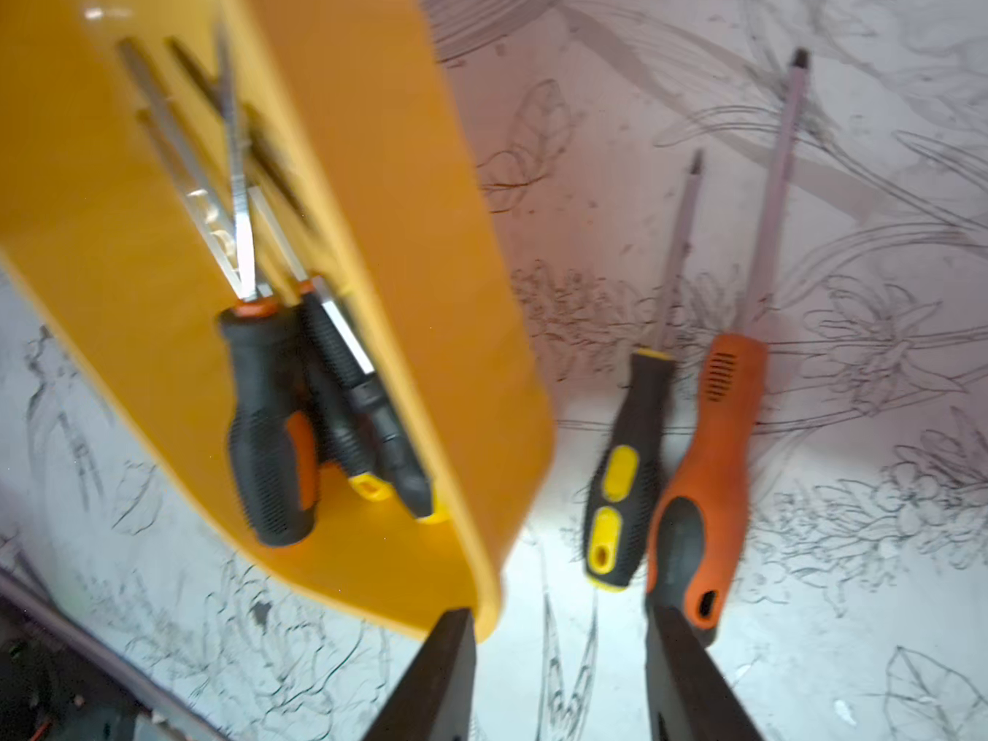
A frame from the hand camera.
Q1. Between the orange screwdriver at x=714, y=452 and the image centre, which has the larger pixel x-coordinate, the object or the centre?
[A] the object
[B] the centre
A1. A

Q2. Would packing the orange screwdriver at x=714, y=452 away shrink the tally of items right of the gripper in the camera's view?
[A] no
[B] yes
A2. B

